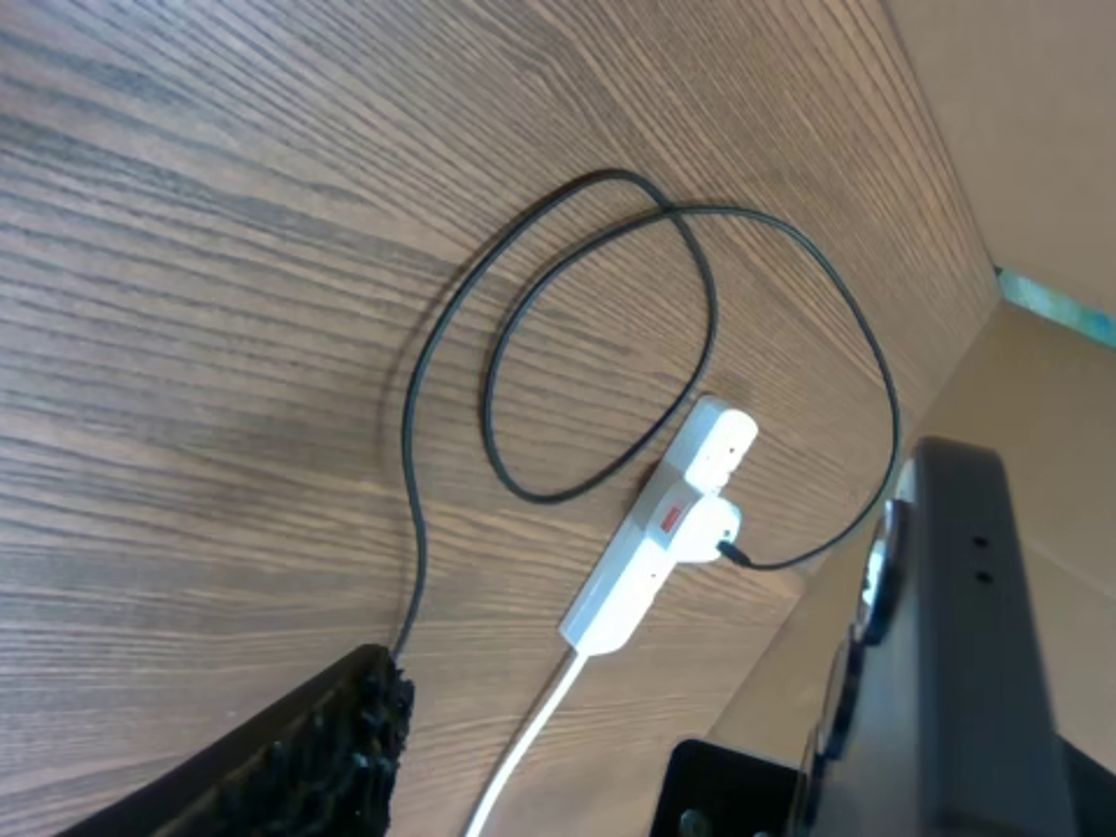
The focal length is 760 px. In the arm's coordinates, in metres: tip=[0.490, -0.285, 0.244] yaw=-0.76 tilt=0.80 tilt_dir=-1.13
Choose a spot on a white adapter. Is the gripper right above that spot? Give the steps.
White adapter: pixel (682, 521)
Going straight down, the gripper lands at: (103, 139)
Offset right in the picture ~ 0.206 m
Offset up in the picture ~ -0.290 m
Picture right, in the arm's axes = (cos(yaw), sin(yaw)) = (cos(-0.76), sin(-0.76)) = (0.725, -0.689)
Picture up, in the arm's axes = (-sin(yaw), cos(yaw)) = (0.689, 0.725)
Move = offset right * picture right + offset up * picture up = 0.206 * (0.725, -0.689) + (-0.290) * (0.689, 0.725) = (-0.050, -0.352) m
Target = tip + move = (0.490, -0.285) + (-0.050, -0.352) = (0.440, -0.637) m
Length of the move = sqrt((-0.050)**2 + (-0.352)**2) = 0.356 m
Lined up (within 0.02 m)? 0.356 >= 0.02, so no
